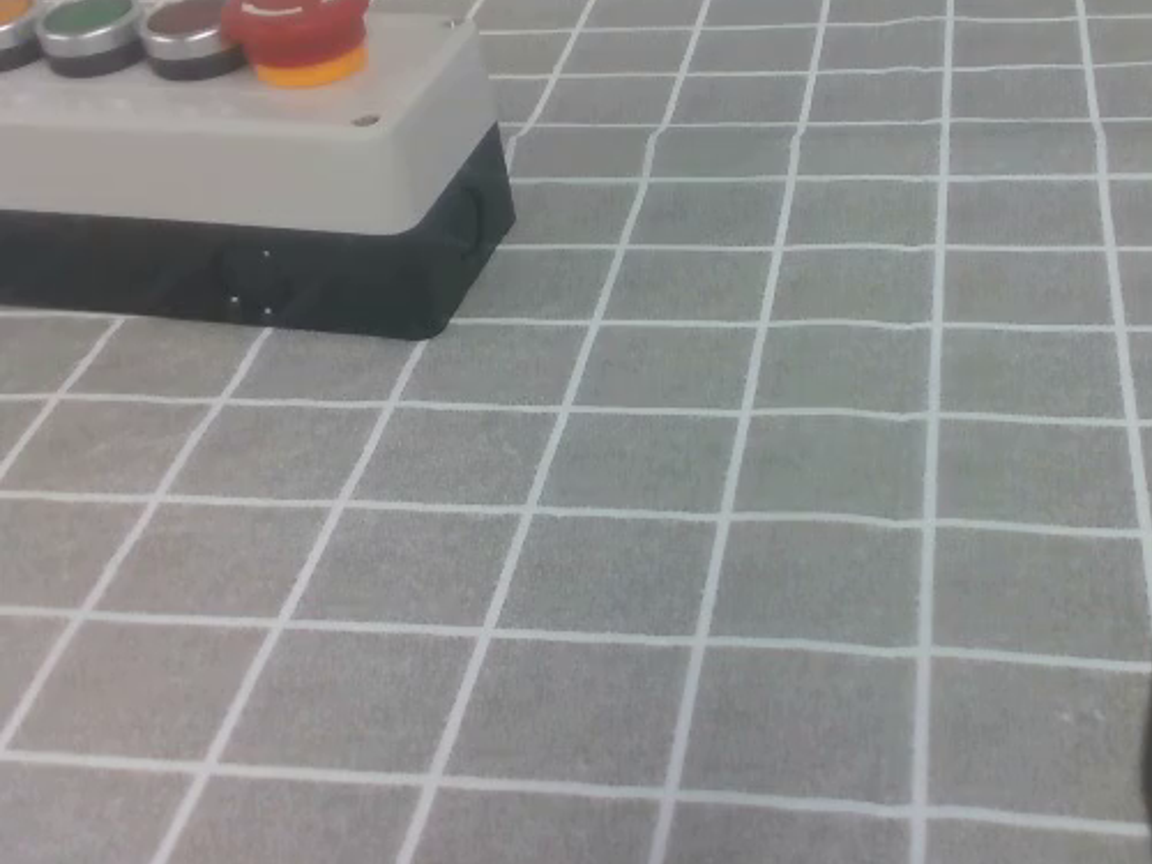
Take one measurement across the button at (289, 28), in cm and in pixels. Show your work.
Actual size ~ 3.6 cm
Edges: (224, 28), (365, 28)
Size in pixels = 365 - 224 = 141 px
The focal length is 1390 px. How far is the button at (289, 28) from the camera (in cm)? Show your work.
Distance = focal length * actual size / size in pixels = 1390 * 3.6 / 141 = 35.5 cm
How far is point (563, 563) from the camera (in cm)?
32.2
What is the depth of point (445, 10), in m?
0.574
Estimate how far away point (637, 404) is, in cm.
36.5
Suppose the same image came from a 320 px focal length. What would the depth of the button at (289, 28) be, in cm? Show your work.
Distance = focal length * actual size / size in pixels = 320 * 3.6 / 141 = 8.2 cm
